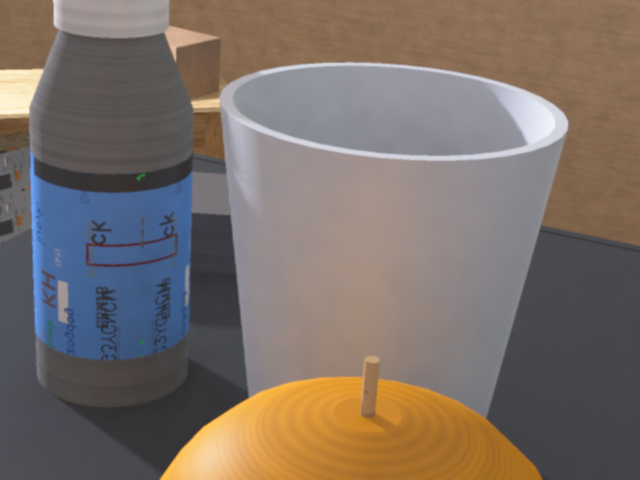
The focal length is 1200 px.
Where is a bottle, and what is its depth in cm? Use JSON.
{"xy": [111, 206], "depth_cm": 31.5}
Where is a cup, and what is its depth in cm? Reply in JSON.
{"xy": [384, 221], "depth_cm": 25.3}
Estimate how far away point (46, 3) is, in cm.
474.0
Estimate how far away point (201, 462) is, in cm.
19.8
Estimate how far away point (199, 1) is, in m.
4.422
